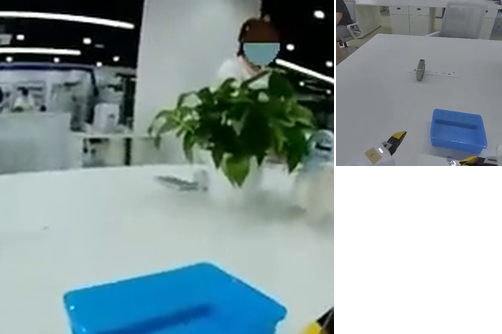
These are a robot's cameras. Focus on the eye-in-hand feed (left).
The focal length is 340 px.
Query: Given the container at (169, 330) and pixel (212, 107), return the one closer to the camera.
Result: Going with the container at (169, 330).
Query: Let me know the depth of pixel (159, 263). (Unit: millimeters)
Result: 471 millimeters or so.
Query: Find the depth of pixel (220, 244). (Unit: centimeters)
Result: 55.8 centimeters, roughly.
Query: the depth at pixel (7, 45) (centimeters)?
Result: Maybe 424.1 centimeters.
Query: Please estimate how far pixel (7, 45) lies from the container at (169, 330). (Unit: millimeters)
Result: 4961 millimeters or so.
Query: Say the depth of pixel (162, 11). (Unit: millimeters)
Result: I'd say 3023 millimeters.
